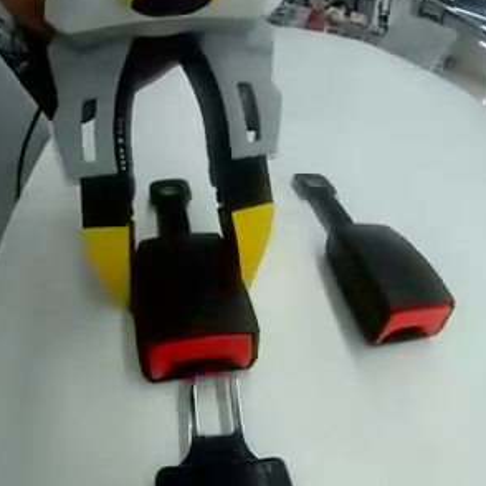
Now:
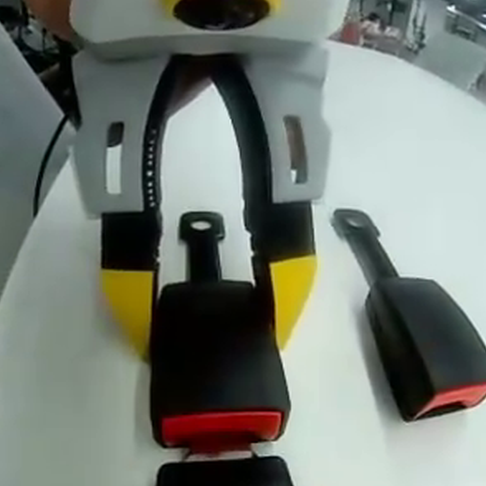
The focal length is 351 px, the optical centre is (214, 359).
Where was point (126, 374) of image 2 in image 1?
[110, 324]
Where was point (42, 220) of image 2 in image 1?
[23, 204]
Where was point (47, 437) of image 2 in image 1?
[40, 389]
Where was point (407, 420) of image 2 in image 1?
[370, 345]
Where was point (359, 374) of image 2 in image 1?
[323, 313]
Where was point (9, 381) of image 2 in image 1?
[2, 346]
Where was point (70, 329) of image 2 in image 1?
[56, 295]
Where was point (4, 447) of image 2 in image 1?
[0, 404]
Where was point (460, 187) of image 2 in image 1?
[415, 152]
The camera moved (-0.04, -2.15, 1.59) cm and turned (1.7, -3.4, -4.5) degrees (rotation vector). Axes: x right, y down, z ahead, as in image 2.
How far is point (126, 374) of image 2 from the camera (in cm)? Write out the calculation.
Same point in image 1: (110, 324)
Lens distortion: small
Without the rotation = (110, 324) rotated by (-1.7, 3.4, 4.5) degrees = (135, 328)
Shift in y = 328 − 374 = -46 px
Pixels from centre = 328 − 359 = -31 px
Depth = (focal length × move down − pixels from centre × move ahead) / shift = (351 × (-2.15) − (-31) × 1.59) / (-46) = (-754.65 − (-49.29)) / (-46) = -705.36 / (-46) = 15.3 cm
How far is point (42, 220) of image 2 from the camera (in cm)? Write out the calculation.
Same point in image 1: (23, 204)
Lens distortion: too large to triangulate
Depth ≈ 22.4 cm
